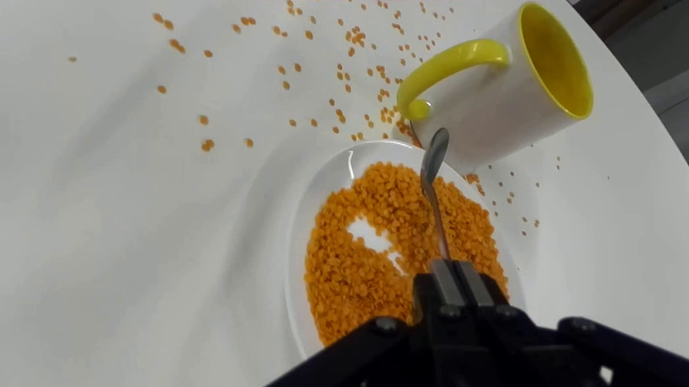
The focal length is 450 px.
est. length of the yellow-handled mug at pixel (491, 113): 4.9 inches
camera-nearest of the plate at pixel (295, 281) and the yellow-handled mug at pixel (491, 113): The plate
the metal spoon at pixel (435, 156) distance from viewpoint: 9.7 inches
